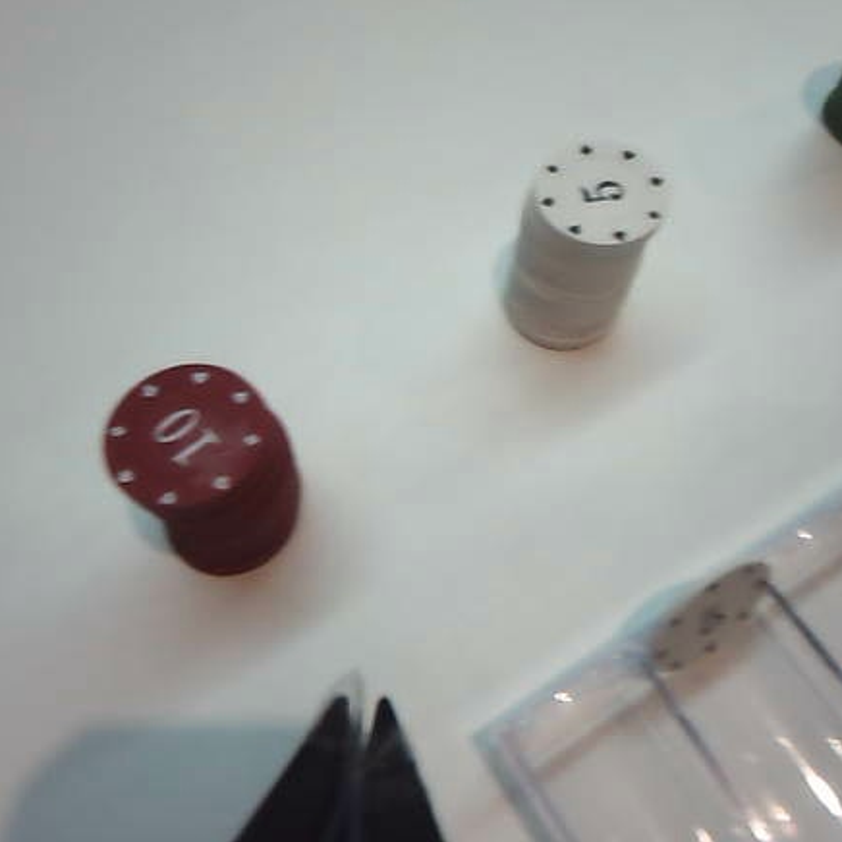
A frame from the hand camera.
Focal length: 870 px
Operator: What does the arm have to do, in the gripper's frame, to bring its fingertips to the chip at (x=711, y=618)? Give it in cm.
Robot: It's 7.6 cm right, 8.0 cm down and 10.1 cm forward in the gripper's frame.
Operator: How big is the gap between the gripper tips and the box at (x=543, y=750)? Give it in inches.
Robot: It's 5.7 in.
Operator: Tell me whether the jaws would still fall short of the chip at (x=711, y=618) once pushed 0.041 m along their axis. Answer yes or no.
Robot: Yes.
